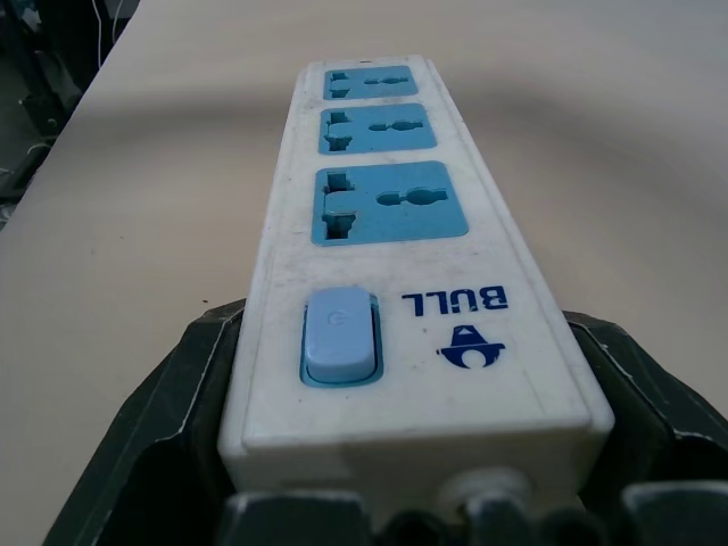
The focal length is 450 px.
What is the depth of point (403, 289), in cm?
7.7
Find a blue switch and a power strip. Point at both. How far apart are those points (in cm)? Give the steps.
Blue switch: at (339, 353), depth ≈ 6.5 cm
Power strip: at (411, 363), depth ≈ 6.6 cm
Offset in the image plane ≈ 1.1 cm
Depth offset = 6.6 − 6.5 = 0.1 cm
Total distance = √(offset in the image plane² + depth offset²) = √(1.1² + 0.1²) = 1.1 cm
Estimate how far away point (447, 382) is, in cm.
6.4
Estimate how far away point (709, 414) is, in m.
0.06
